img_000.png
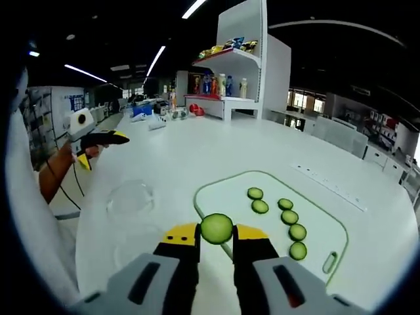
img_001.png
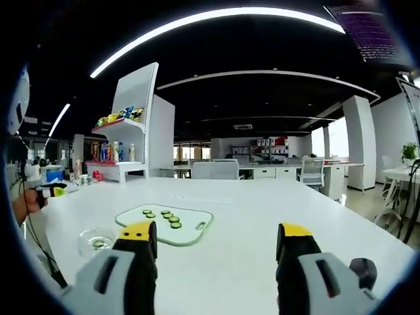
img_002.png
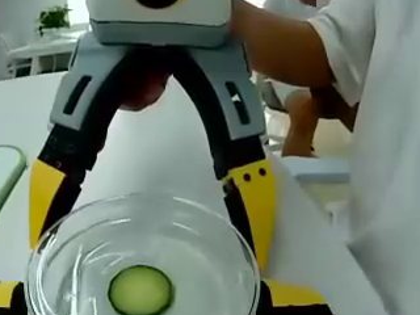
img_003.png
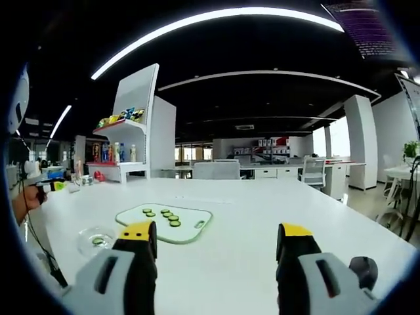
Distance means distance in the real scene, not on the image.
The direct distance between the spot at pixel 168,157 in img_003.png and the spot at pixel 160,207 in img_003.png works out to 121.2 inches.
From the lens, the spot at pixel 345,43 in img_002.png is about 11.8 inches away.
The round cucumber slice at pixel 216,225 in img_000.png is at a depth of 4.3 inches.
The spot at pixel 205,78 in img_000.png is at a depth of 40.5 inches.
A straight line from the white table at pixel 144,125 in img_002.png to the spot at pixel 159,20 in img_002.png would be 8.3 inches long.
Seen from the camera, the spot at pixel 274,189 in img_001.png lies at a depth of 29.0 inches.
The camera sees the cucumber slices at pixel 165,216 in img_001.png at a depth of 14.8 inches.
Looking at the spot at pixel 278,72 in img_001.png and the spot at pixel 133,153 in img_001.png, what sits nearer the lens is the spot at pixel 133,153 in img_001.png.
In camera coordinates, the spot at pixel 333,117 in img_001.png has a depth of 150.4 inches.
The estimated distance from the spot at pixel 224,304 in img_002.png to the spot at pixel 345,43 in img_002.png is 12.5 inches.
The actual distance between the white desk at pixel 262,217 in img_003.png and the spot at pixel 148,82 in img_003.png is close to 64.5 inches.
